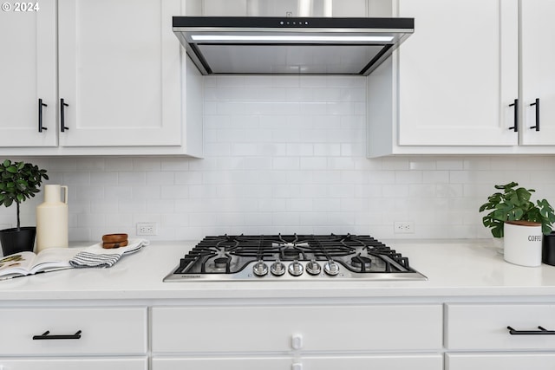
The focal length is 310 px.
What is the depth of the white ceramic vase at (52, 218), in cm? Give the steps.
Edges: (52, 184), (52, 248)
Physical size: about 29.7 cm
Size in pixels = 248 - 184 = 64 px
Depth = focal length * physical size / size in pixels = 310 * 29.7 / 64 = 143.9 cm
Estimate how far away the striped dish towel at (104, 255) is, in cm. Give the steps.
Edges: (74, 254), (147, 245)
Physical size: about 30.4 cm
Size in pixels = sqrt((147 - 74)^2 + (254 - 245)^2) = 74 px
Depth = focal length * physical size / size in pixels = 310 * 30.4 / 74 = 127.4 cm
